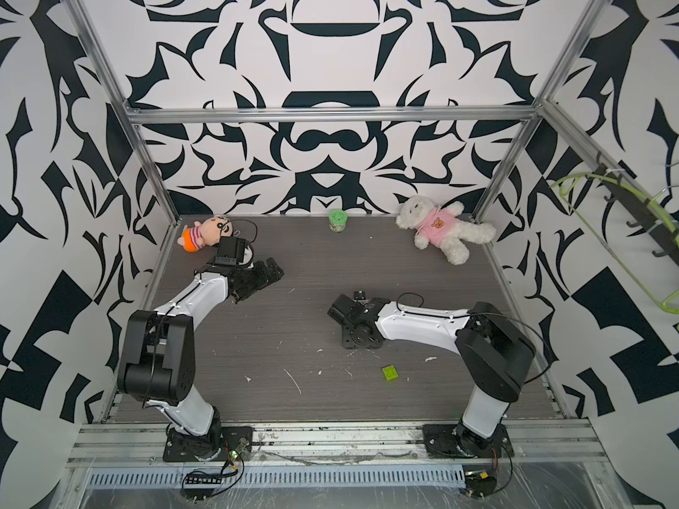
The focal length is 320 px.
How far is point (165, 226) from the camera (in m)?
1.251
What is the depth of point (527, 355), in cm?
49.3
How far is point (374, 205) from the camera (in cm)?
123.5
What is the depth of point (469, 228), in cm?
106.1
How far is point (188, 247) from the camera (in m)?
1.077
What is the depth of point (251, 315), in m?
0.964
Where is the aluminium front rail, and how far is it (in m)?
(547, 445), 0.771 m
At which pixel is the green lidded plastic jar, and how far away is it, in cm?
(338, 217), 115.5 cm
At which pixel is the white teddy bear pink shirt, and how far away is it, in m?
(439, 227), 1.089 m
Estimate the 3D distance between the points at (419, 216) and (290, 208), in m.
0.474
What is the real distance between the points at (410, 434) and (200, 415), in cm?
49.2
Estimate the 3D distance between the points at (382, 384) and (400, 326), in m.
0.330
